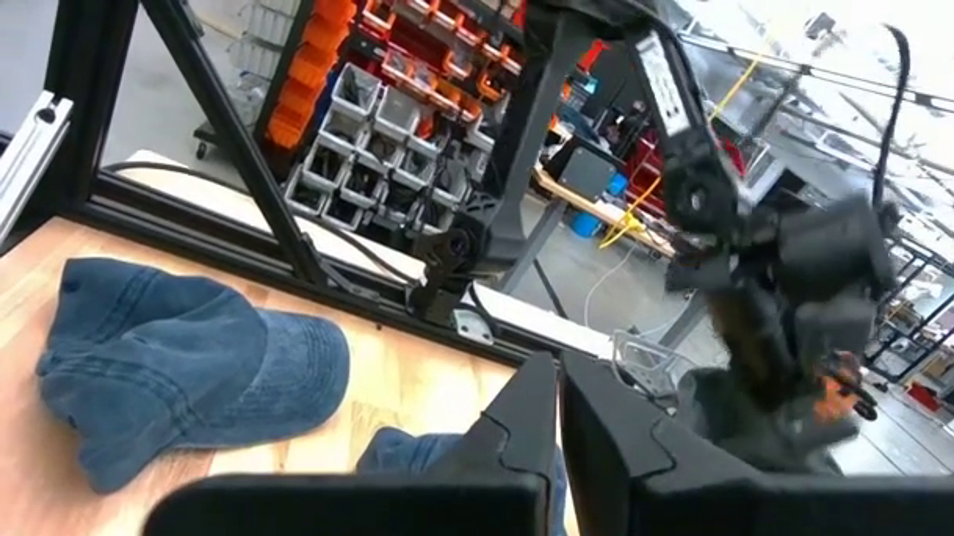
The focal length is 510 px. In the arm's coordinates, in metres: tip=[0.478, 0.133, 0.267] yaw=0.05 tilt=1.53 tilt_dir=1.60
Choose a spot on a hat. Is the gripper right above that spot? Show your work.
Hat: at (179, 369)
Spot straight below the gripper: below the picture
Gap right in the picture ≈ -0.136 m
Gap up in the picture ≈ 0.170 m
Picture right, in the arm's axes = (cos(yaw), sin(yaw)) = (cos(0.05), sin(0.05)) = (0.999, 0.050)
Picture up, in the arm's axes = (-sin(yaw), cos(yaw)) = (-0.050, 0.999)
Move = gap right × picture right + gap up × picture up = -0.136 × (0.999, 0.050) + 0.170 × (-0.050, 0.999) = (-0.144, 0.163) m
Goal = tip + move = (0.478, 0.133) + (-0.144, 0.163) = (0.334, 0.296) m
Length of the move = √((-0.144)² + 0.163²) = 0.217 m
Lined up (within 0.02 m)? 0.217 ≥ 0.02, so no
